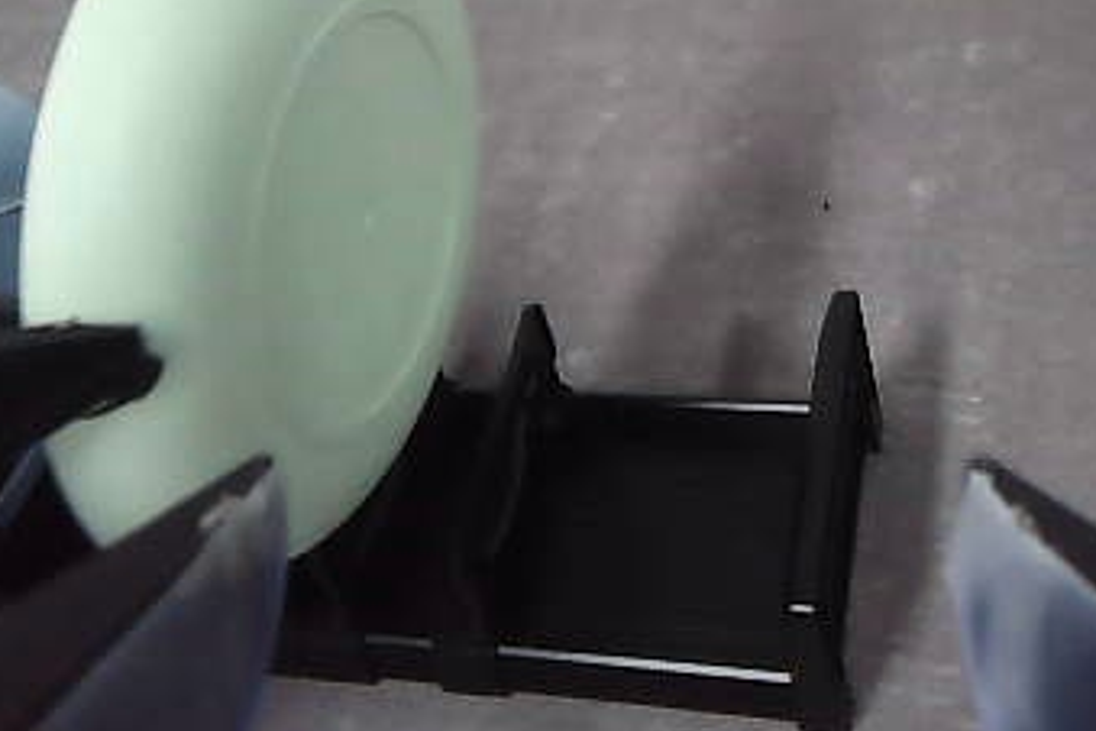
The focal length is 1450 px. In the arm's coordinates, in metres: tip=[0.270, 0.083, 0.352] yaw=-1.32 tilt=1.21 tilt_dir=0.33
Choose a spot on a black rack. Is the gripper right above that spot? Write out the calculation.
Black rack: at (622, 548)
Where the gripper would land: below the image
Error right in the image ≈ -0.060 m
Error up in the image ≈ 0.221 m
Image right, in the arm's axes = (cos(yaw), sin(yaw)) = (cos(-1.32), sin(-1.32)) = (0.248, -0.969)
Image up, in the arm's axes = (-sin(yaw), cos(yaw)) = (0.969, 0.248)
Move = error right · image right + error up · image up = -0.060 · (0.248, -0.969) + 0.221 · (0.969, 0.248) = (0.199, 0.113) m
New position = tip + move = (0.270, 0.083) + (0.199, 0.113) = (0.469, 0.196) m
Length of the move = √(0.199² + 0.113²) = 0.229 m
Lined up (within 0.02 m)? 0.229 ≥ 0.02, so no
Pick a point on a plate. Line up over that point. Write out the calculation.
Plate: at (250, 192)
Where the gripper would land: below the image
Error right in the image ≈ -0.109 m
Error up in the image ≈ 0.176 m
Image right, in the arm's axes = (cos(yaw), sin(yaw)) = (cos(-1.32), sin(-1.32)) = (0.248, -0.969)
Image up, in the arm's axes = (-sin(yaw), cos(yaw)) = (0.969, 0.248)
Move = error right · image right + error up · image up = -0.109 · (0.248, -0.969) + 0.176 · (0.969, 0.248) = (0.144, 0.149) m
New position = tip + move = (0.270, 0.083) + (0.144, 0.149) = (0.414, 0.232) m
Length of the move = √(0.144² + 0.149²) = 0.207 m
Already lined up (within 0.02 m)? 0.207 ≥ 0.02, so no
